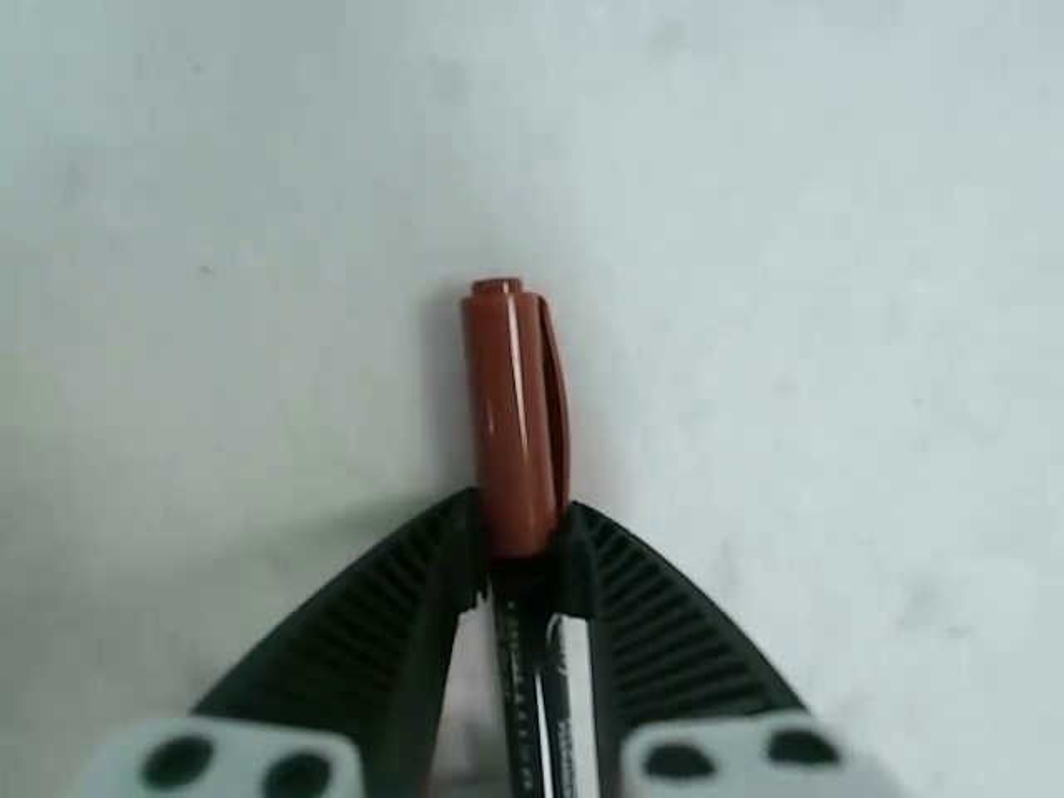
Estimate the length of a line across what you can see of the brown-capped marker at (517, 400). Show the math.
Actual span ≈ 4.6 cm
Edges: (506, 279), (532, 555)
Span in the image = sqrt((532 - 506)^2 + (555 - 279)^2) = 277 px
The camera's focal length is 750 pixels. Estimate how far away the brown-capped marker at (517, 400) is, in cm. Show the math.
Depth = focal length * actual span / span in the image = 750 * 4.6 / 277 = 12.5 cm
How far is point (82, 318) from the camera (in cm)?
13.6
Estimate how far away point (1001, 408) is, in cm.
15.2
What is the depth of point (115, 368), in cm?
13.8
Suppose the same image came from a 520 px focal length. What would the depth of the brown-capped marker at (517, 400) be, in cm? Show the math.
Depth = focal length * actual span / span in the image = 520 * 4.6 / 277 = 8.6 cm
